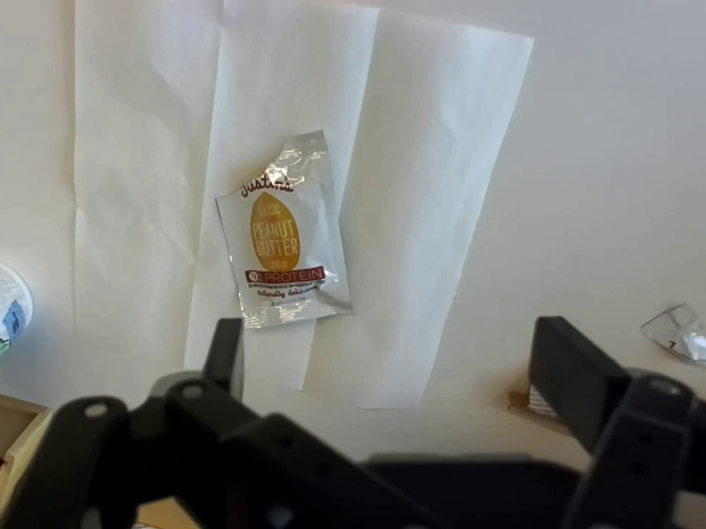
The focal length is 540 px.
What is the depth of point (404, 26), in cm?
27.2
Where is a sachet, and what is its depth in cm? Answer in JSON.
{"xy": [287, 294], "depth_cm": 32.7}
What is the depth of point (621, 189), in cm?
29.0
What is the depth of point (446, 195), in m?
0.301
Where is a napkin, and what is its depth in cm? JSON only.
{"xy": [418, 184], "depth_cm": 30.1}
